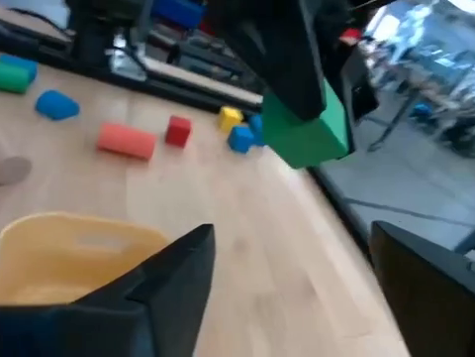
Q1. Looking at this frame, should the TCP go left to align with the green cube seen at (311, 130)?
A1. no

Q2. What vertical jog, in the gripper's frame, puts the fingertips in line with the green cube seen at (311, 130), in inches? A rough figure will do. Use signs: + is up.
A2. 1

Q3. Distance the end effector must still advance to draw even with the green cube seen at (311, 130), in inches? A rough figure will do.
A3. 2

